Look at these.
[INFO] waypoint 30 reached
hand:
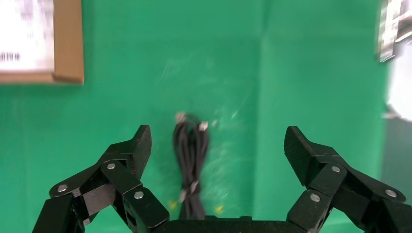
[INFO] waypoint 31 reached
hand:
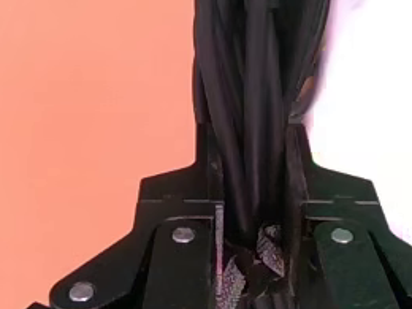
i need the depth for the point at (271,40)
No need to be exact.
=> 14 centimetres
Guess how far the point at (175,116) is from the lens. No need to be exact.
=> 33 centimetres
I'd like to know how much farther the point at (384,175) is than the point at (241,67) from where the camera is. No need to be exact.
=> 14 centimetres
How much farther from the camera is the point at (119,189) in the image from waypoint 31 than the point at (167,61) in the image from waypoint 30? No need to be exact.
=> 7 centimetres
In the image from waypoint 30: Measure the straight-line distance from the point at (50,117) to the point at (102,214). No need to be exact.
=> 16 centimetres
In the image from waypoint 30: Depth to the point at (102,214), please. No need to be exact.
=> 31 centimetres
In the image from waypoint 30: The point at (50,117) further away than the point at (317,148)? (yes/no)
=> Yes
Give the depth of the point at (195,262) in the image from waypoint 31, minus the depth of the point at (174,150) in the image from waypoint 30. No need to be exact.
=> -17 centimetres
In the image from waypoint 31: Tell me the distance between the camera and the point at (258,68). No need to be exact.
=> 14 centimetres
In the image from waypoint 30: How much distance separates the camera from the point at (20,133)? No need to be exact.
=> 30 centimetres
